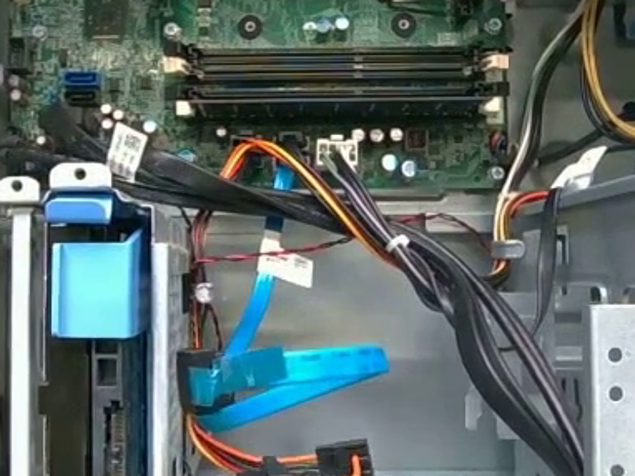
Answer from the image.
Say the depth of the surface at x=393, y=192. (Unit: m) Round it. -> 0.33 m
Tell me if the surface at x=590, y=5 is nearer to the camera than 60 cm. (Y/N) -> Y
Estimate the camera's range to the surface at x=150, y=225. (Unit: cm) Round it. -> 19 cm
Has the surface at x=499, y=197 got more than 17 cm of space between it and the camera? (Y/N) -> Y
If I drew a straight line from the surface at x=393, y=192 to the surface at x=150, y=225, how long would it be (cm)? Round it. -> 16 cm
